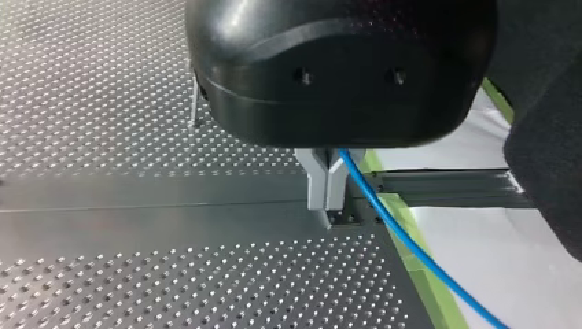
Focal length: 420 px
| pixel (72, 289) vs pixel (113, 21) farther | Pixel (113, 21) |
| pixel (413, 161) distance to camera | 74.5 cm |
| distance from camera to pixel (201, 296) | 48.1 cm |
| pixel (157, 226) camera distance | 52.5 cm |
